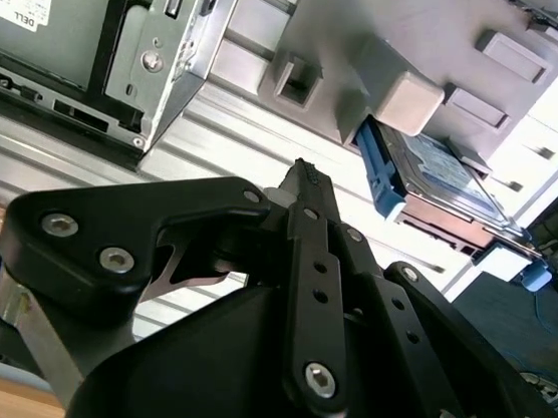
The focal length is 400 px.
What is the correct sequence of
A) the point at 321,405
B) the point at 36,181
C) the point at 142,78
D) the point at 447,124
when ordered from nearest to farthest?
the point at 321,405 < the point at 142,78 < the point at 447,124 < the point at 36,181

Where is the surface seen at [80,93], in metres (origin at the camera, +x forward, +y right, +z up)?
(0.192, -0.096, 0.056)

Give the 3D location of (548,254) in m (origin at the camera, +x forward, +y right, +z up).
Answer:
(1.323, 0.905, -0.152)

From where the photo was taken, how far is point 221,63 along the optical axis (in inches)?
13.33

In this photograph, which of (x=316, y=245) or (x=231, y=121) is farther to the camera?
(x=231, y=121)

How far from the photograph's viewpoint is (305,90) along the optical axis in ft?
1.055

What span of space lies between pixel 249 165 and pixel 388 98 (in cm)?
20.3

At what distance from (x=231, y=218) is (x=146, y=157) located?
118mm

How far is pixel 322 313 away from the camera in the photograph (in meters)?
0.081

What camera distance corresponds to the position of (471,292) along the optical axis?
1.534 m

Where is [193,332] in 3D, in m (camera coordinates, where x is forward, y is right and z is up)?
(0.072, -0.016, -0.022)

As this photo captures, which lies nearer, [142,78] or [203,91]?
[142,78]

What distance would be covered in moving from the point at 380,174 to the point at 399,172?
0.014 m

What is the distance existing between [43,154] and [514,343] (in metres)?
1.888

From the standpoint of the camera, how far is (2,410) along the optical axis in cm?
82.7

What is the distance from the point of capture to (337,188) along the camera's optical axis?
0.399m

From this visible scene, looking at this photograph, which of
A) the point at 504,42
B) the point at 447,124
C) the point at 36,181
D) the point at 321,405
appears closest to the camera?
the point at 321,405

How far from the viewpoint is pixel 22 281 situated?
0.075m

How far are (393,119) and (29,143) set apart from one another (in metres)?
0.351

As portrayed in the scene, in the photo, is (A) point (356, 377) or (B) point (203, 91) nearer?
(A) point (356, 377)

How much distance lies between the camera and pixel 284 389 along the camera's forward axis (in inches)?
2.46

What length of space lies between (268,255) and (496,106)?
1.019 feet

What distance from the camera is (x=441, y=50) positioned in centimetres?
31.9
